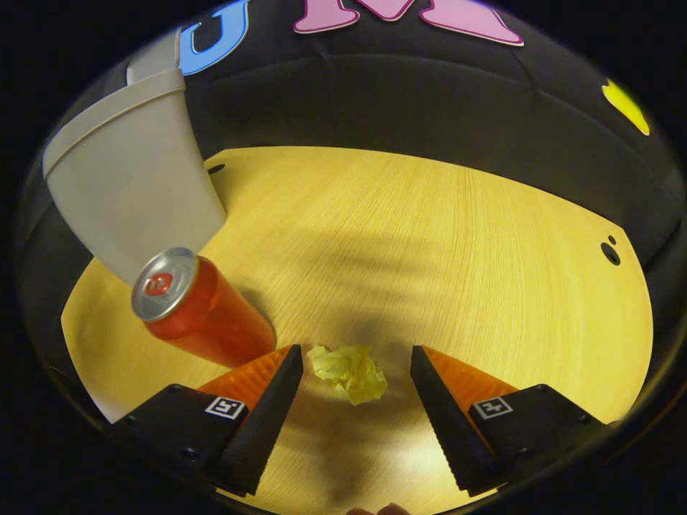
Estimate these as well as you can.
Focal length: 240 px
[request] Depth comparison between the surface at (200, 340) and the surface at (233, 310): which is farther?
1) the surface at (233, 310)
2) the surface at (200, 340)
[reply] 1)
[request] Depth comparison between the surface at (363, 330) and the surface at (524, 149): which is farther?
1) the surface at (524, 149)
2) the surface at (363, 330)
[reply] 1)
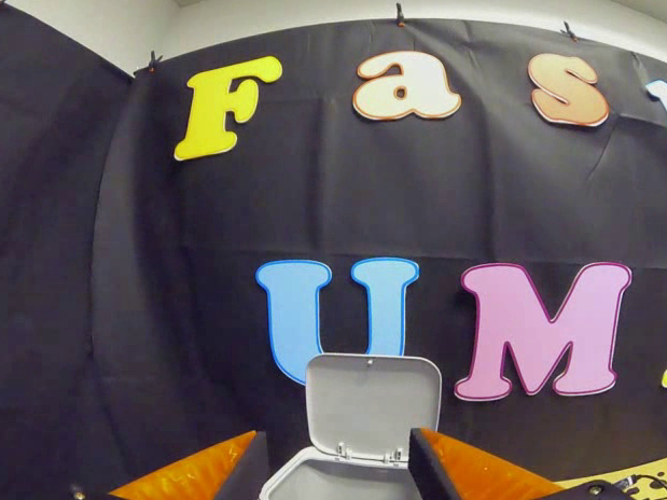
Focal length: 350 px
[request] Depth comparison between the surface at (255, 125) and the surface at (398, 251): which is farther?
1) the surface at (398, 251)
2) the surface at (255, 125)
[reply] 2)
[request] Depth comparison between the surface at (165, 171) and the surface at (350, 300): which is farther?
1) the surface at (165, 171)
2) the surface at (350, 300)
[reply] 1)
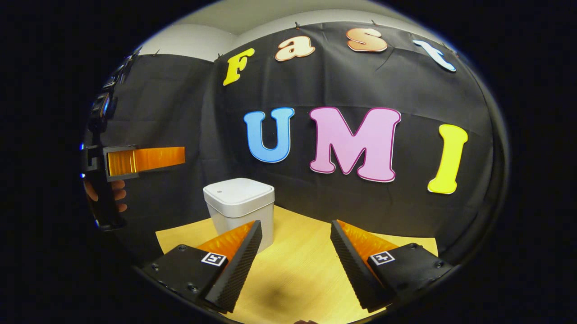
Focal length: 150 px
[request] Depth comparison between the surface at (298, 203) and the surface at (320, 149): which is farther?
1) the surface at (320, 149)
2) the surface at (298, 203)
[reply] 2)
